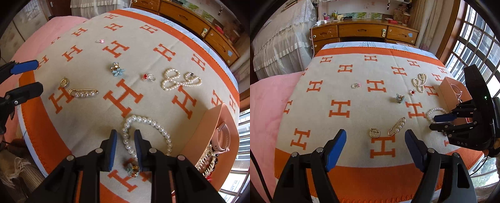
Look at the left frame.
Pixel 95,82 sits 15.1 centimetres from the camera.
Measured from the camera, the closer of the peach cardboard box seen at 201,132 and pixel 85,71 is the peach cardboard box seen at 201,132.
The distance from the camera to pixel 112,91 is 14.7 centimetres.
The picture puts pixel 91,112 at a depth of 13.7 centimetres.
The z-distance from the camera to pixel 67,67 is 16.2 centimetres.
